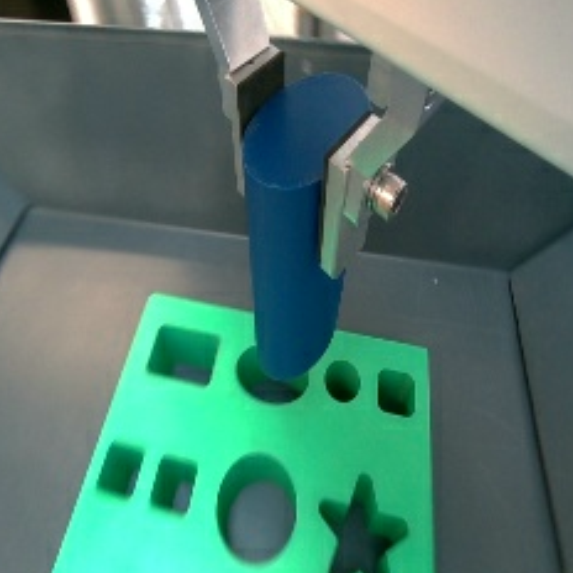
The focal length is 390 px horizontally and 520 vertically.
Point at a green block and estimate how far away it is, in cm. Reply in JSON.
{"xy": [186, 428], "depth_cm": 27.4}
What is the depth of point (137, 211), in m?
0.426
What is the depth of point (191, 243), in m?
0.416
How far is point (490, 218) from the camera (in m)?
0.357
